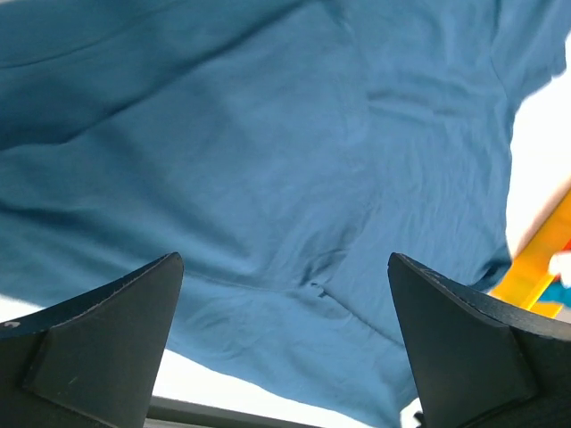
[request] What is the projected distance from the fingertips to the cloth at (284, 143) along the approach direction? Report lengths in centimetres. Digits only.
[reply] 9.8
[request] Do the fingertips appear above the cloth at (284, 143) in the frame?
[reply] no
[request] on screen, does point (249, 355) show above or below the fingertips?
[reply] below
